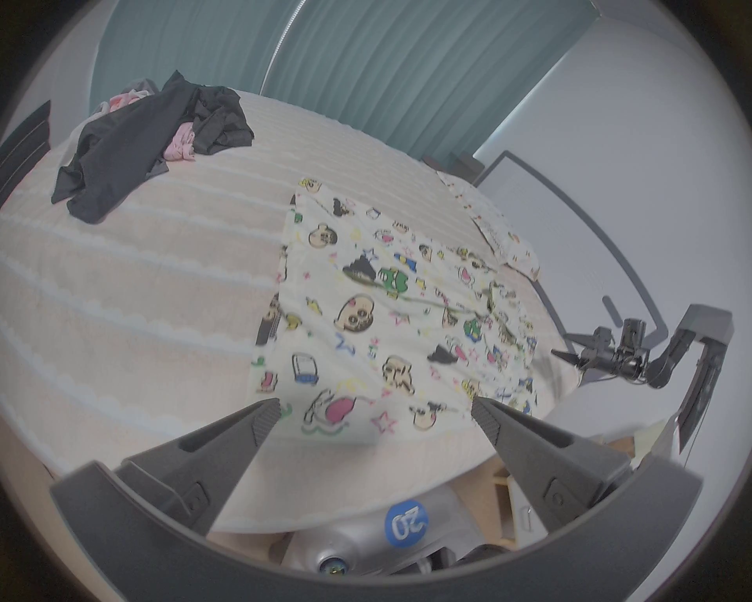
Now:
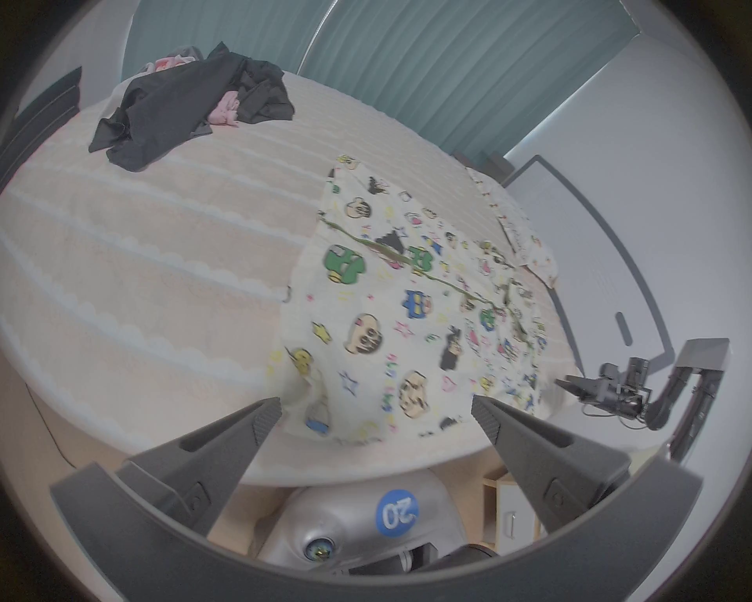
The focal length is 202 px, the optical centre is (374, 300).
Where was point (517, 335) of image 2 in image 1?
[505, 339]
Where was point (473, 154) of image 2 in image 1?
[442, 156]
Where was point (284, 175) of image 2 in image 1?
[243, 210]
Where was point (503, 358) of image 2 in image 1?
[494, 367]
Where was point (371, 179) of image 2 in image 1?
[336, 201]
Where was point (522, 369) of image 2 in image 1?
[514, 375]
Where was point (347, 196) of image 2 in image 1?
[310, 223]
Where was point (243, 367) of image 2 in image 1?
hidden
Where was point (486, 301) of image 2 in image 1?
[469, 311]
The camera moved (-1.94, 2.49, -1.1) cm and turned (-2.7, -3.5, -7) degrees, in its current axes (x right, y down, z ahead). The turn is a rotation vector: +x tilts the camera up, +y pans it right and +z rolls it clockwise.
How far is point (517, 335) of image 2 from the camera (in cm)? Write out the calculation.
In image 1: (505, 339)
Lens distortion: too large to triangulate
Depth ≈ 37.9 cm
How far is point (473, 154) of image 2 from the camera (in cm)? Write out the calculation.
In image 1: (442, 156)
Lens distortion: too large to triangulate
Depth ≈ 137.8 cm
